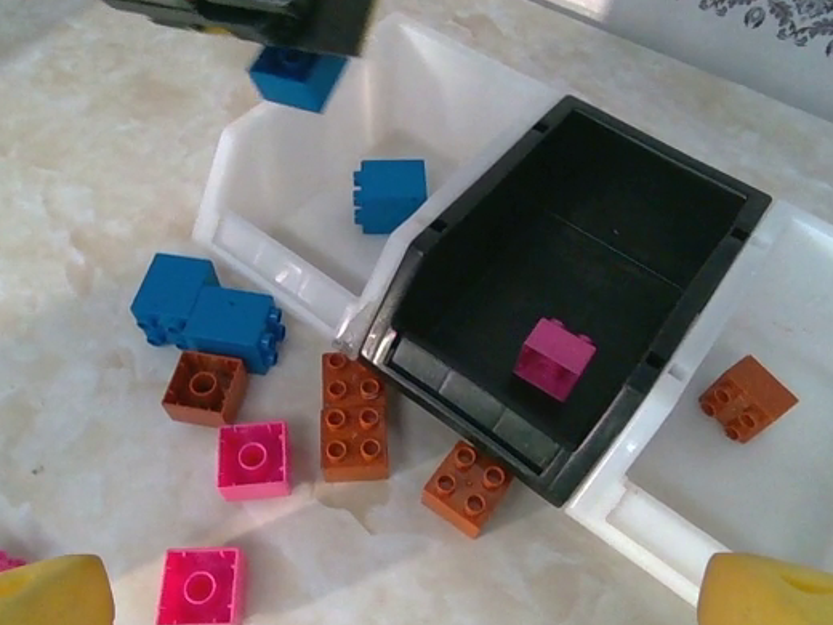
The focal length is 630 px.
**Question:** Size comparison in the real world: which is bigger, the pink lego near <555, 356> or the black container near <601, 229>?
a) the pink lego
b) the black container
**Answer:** b

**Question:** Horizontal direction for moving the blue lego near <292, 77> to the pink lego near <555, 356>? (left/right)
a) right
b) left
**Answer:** a

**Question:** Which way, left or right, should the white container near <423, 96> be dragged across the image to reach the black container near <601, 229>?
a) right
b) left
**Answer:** a

